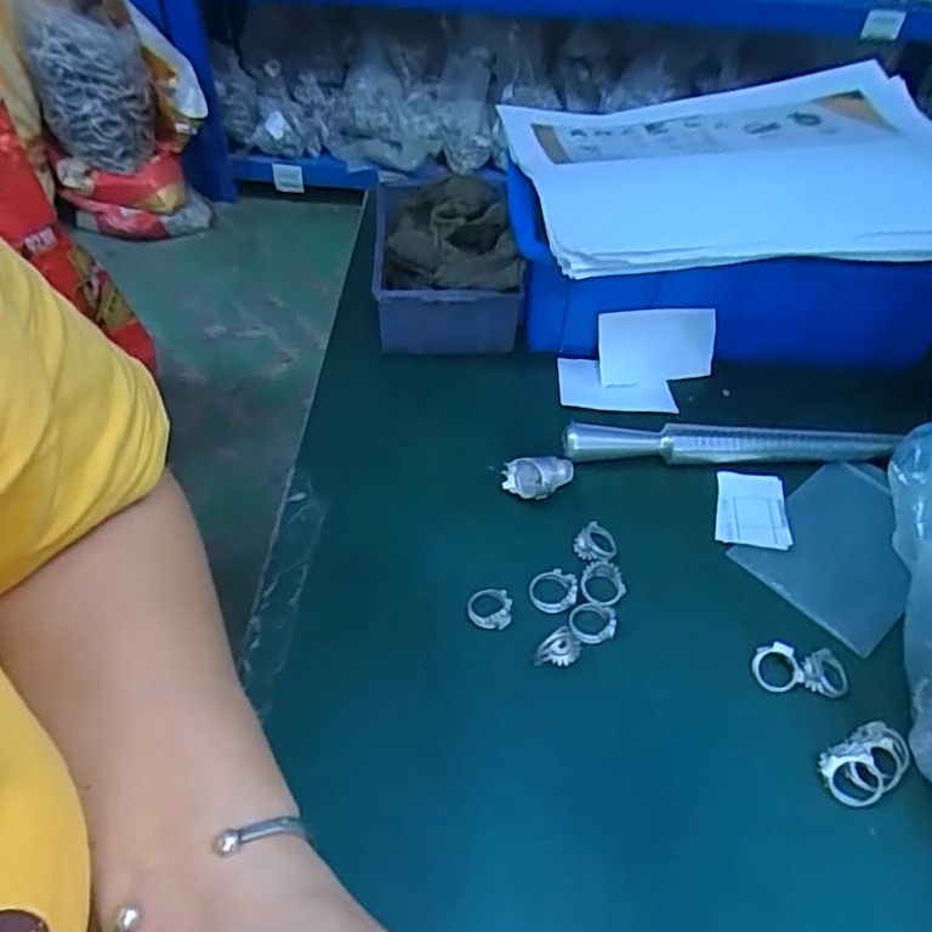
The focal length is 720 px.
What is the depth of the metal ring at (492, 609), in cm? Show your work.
Endpoints: (466, 609), (512, 609)
Real size ~ 2.2 cm
Size in the image = 512 - 466 = 46 px
Distance from the camera = focal length * real size / size in the image = 720 * 2.2 / 46 = 34.4 cm
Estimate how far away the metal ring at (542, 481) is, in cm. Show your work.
Endpoints: (502, 477), (573, 477)
Real size ~ 3.9 cm
Size in the image = 573 - 502 = 71 px
Distance from the camera = focal length * real size / size in the image = 720 * 3.9 / 71 = 39.5 cm
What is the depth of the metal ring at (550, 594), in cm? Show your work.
Endpoints: (528, 591), (578, 591)
Real size ~ 2.5 cm
Size in the image = 578 - 528 = 50 px
Distance from the camera = focal length * real size / size in the image = 720 * 2.5 / 50 = 36.0 cm
